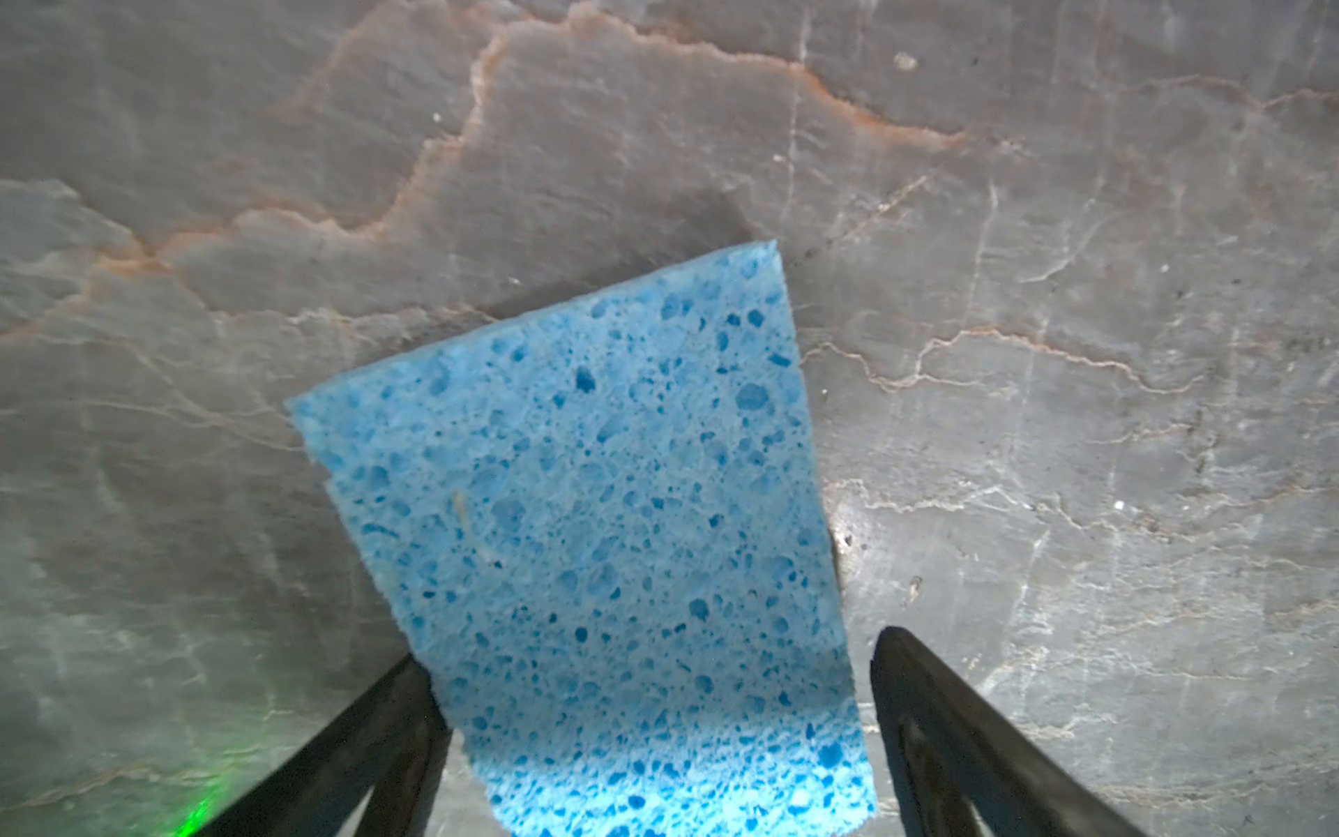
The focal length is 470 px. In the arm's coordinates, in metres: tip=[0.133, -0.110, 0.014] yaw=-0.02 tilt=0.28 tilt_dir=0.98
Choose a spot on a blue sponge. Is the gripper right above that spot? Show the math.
Blue sponge: at (574, 492)
Spot straight below the gripper: (668, 665)
Gap right in the picture ≈ -0.017 m
Gap up in the picture ≈ 0.041 m
Picture right, in the arm's axes = (cos(yaw), sin(yaw)) = (cos(-0.02), sin(-0.02)) = (1.000, -0.020)
Picture up, in the arm's axes = (-sin(yaw), cos(yaw)) = (0.020, 1.000)
Move = gap right × picture right + gap up × picture up = -0.017 × (1.000, -0.020) + 0.041 × (0.020, 1.000) = (-0.016, 0.041) m
Target = tip + move = (0.133, -0.110) + (-0.016, 0.041) = (0.117, -0.069) m
Length of the move = √((-0.016)² + 0.041²) = 0.044 m
Lined up (within 0.02 m)? 0.044 ≥ 0.02, so no
